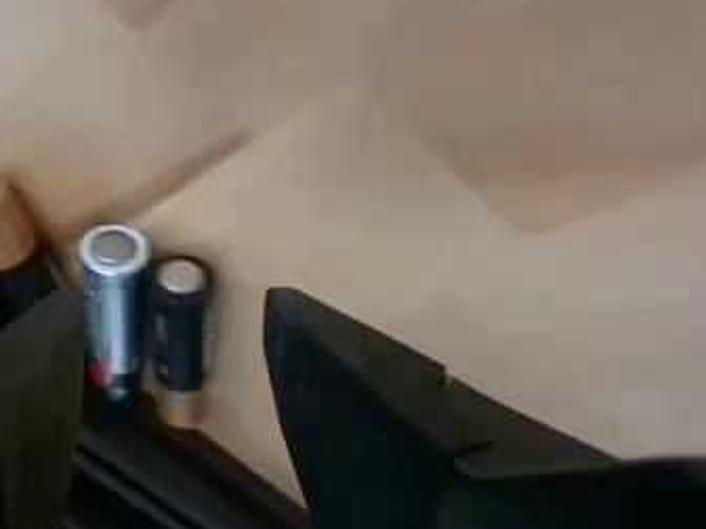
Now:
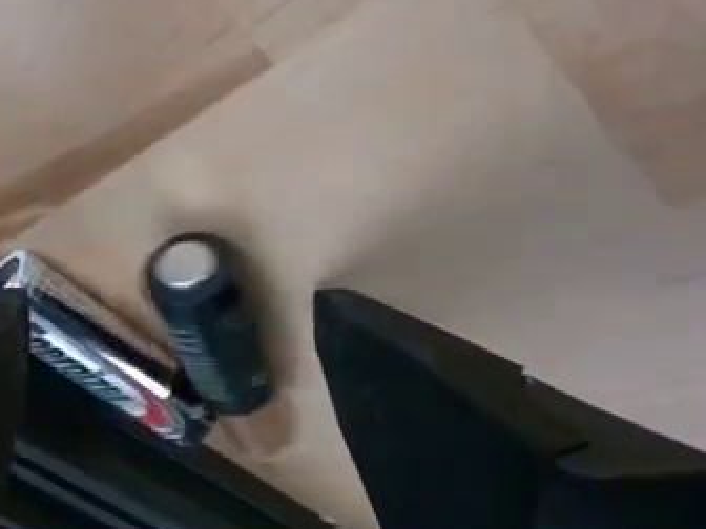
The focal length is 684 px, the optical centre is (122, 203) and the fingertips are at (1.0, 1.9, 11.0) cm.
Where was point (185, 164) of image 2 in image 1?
[195, 205]
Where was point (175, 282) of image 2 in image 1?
[172, 286]
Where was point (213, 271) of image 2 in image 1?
[200, 287]
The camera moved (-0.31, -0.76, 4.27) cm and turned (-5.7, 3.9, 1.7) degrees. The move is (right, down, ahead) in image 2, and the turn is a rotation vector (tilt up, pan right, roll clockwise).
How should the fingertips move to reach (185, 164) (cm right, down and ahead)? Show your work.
In image 1: (195, 205)
Lens distortion: small
With the camera's turn undone = (195, 205) rotated by (5.7, -3.9, -1.7) degrees = (147, 135)
Shift in x = 147 − 185 = -38 px
Pixels from centre = 147 − 122 = 25 px
Depth = (focal length × move right − pixels from centre × move ahead) ÷ shift = (684 × (-0.31) − 25 × 4.27) ÷ (-38) = (-212.04 − 106.75) ÷ (-38) = -318.79 ÷ (-38) = 8.4 cm
Right of the camera = (x − centre x) × depth ÷ focal length = (185 − 122) × 8.4 ÷ 684 = 0.8 cm
Down from the camera = (y − centre y) × depth ÷ focal length = (164 − 203) × 8.4 ÷ 684 = -0.5 cm
Offset = (right, down, depth) − fingertips = (0.8, -0.5, 8.4) − (1.0, 1.9, 11.0) = (-0.2, -2.4, -2.6) cm
Would closing now pinch that exact spot? no
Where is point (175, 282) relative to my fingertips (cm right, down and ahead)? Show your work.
In image 1: (172, 286)
Lens distortion: small
With the camera's turn undone = (172, 286) rotated by (5.7, -3.9, -1.7) degrees = (127, 217)
Shift in y = 217 − 282 = -65 px
Pixels from centre = 217 − 203 = 14 px
Depth = (focal length × move down − pixels from centre × move ahead) ÷ shift = (684 × (-0.76) − 14 × 4.27) ÷ (-65) = (-519.84 − 59.78) ÷ (-65) = -579.62 ÷ (-65) = 8.9 cm
Right of the camera = (x − centre x) × depth ÷ focal length = (175 − 122) × 8.9 ÷ 684 = 0.7 cm
Down from the camera = (y − centre y) × depth ÷ focal length = (282 − 203) × 8.9 ÷ 684 = 1.0 cm
Offset = (right, down, depth) − fingertips = (0.7, 1.0, 8.9) − (1.0, 1.9, 11.0) = (-0.3, -0.9, -2.1) cm
Would closing now pinch that exact spot? maybe
